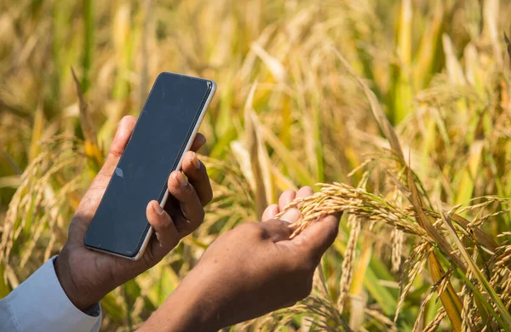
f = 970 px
Query: Estimate the physical length of the smartphone at (148, 164) from the picture. I need it in centimetres. Roughly is fine. Format: JSON
Result: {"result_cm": 15}
